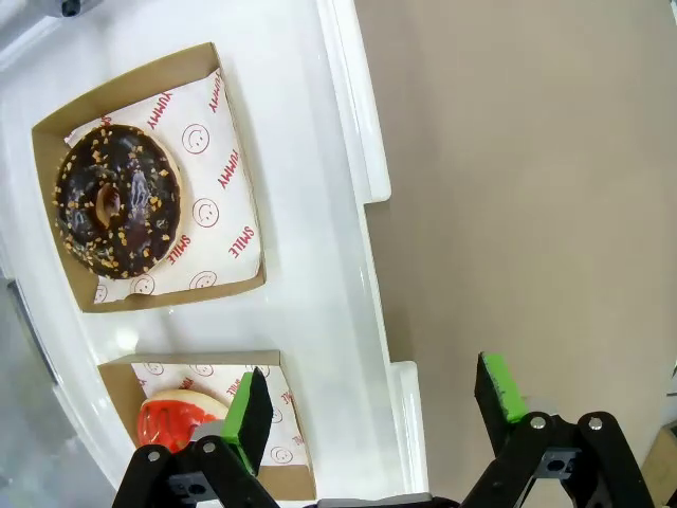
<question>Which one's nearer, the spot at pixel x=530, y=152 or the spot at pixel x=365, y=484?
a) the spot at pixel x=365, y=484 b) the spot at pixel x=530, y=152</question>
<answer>b)</answer>
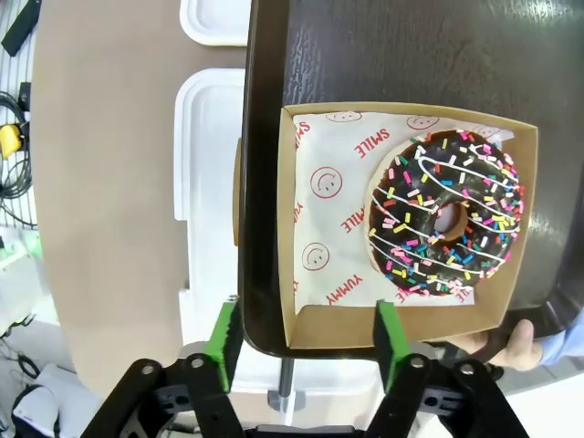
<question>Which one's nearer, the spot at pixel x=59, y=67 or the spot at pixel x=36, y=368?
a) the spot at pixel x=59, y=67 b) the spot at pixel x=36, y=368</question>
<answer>a)</answer>
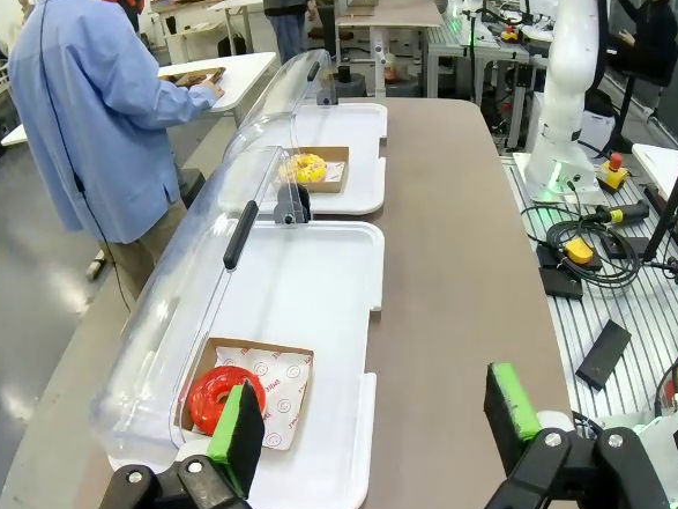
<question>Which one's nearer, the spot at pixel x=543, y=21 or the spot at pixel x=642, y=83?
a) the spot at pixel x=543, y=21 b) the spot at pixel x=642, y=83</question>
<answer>a)</answer>
